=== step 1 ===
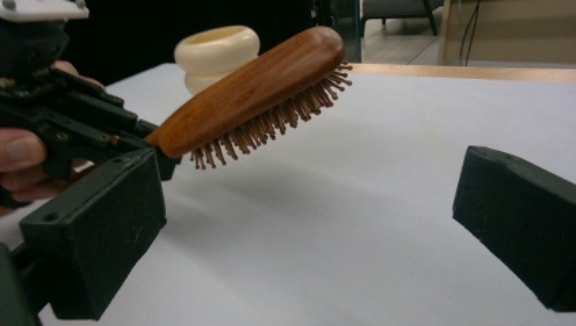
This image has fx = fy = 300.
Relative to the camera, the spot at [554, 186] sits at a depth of 6.7 cm.
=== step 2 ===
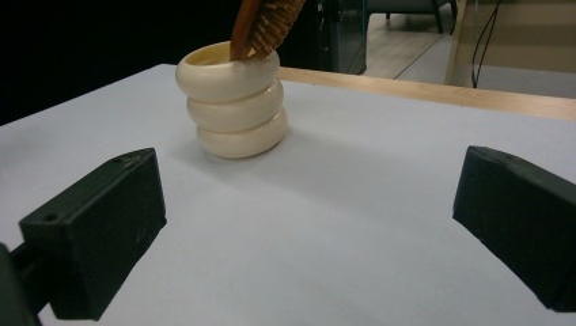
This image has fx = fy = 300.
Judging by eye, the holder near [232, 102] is 27.3 cm from the camera.
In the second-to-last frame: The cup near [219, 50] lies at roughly 32.0 cm from the camera.
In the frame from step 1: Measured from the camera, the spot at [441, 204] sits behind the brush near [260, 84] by 4.1 cm.
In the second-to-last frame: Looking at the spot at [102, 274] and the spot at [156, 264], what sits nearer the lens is the spot at [102, 274].
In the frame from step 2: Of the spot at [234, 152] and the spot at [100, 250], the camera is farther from the spot at [234, 152].
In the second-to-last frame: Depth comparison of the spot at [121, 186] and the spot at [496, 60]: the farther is the spot at [496, 60].
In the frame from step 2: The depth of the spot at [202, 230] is 23.7 cm.
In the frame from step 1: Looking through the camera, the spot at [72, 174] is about 20.3 cm away.
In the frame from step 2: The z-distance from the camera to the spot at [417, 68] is 222.1 cm.
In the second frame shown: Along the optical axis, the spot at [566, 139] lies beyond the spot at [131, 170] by 18.9 cm.
